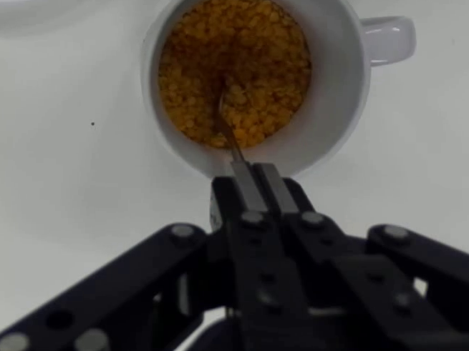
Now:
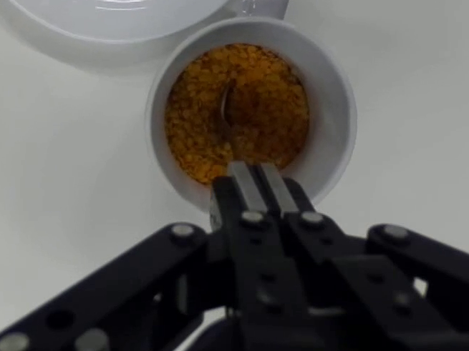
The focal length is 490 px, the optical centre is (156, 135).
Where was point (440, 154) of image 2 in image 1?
[378, 73]
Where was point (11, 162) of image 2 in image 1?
out of view
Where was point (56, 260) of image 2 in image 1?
out of view
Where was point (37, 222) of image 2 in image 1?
out of view
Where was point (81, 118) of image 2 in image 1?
out of view
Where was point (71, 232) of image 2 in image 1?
[10, 212]
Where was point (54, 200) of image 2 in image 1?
out of view
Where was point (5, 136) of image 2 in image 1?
out of view
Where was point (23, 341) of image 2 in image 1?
on the gripper
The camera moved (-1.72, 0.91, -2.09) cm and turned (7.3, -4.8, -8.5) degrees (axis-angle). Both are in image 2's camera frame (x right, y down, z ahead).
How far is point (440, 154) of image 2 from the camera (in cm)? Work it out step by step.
In image 1: (378, 73)
Lens distortion: small
Without the rotation = (378, 73) rotated by (-7.3, 4.8, 8.5) degrees = (431, 172)
Disparity in y = 172 - 154 = 18 px
Pixels from centre = 172 - 135 = 37 px
Depth = (focal length * move down - pixels from centre * move ahead) / disparity = (490 * 0.91 - 37 * (-2.09)) / 18 = (445.9 - (-77.33)) / 18 = 523.23 / 18 = 29.1 cm
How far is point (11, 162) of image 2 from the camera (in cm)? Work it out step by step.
In image 1: out of view, so can't triangulate
Depth by eye: about 31.3 cm
